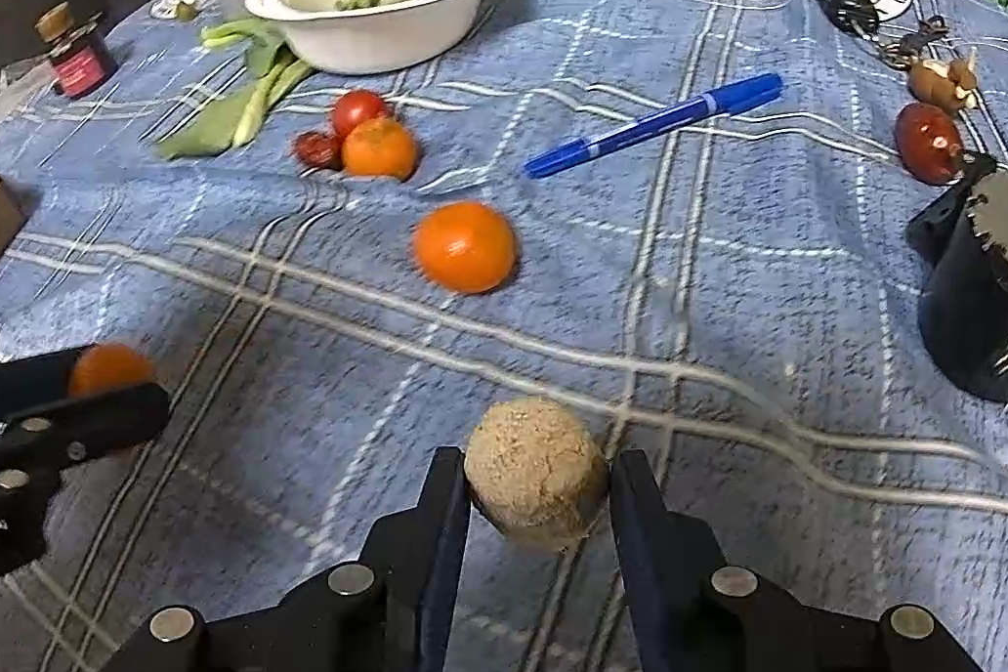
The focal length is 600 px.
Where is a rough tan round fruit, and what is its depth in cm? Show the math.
Position in the image: (534, 466)
Edge pixels: (470, 438), (601, 504)
Apparent size = sqrt((601 - 470)**2 + (504 - 438)**2) = 147 px
True size ~ 2.9 cm
Depth = focal length * true size / apparent size = 600 * 2.9 / 147 = 11.8 cm
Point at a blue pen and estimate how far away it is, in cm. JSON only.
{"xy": [751, 92], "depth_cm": 25.8}
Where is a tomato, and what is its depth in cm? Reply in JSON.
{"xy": [360, 105], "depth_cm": 25.7}
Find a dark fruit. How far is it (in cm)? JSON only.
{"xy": [931, 148], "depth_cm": 20.7}
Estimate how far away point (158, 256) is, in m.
0.227
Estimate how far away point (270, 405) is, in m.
0.188
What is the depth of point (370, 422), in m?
0.180
